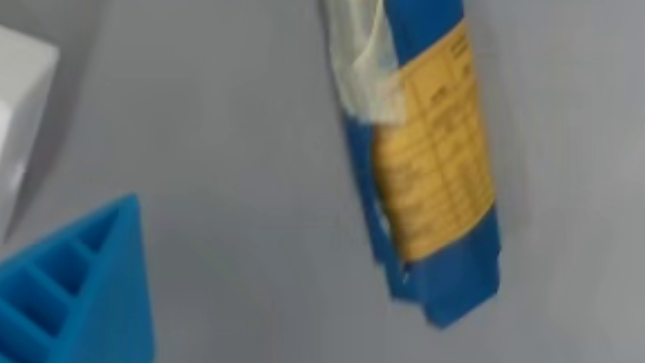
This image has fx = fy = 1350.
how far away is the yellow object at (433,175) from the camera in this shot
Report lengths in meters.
I'd say 0.341 meters.
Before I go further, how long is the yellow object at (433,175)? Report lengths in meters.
Around 0.050 meters long.
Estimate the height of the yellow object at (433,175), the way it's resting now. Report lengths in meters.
I'd say 0.036 meters.
